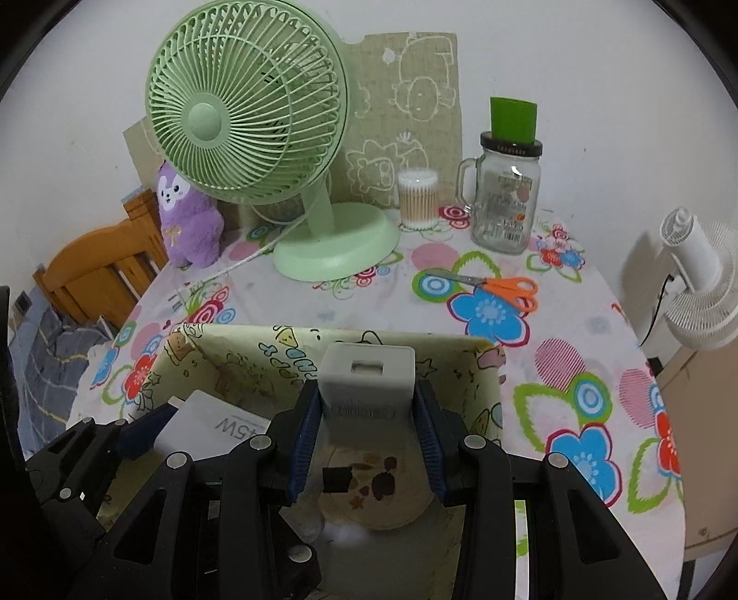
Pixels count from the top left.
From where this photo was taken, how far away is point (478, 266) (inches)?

12.2

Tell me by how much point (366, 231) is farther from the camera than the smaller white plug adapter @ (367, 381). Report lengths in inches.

9.7

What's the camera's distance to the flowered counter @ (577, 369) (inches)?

7.9

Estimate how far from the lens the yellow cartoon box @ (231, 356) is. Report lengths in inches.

6.7

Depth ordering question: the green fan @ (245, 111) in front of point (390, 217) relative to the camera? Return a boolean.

true

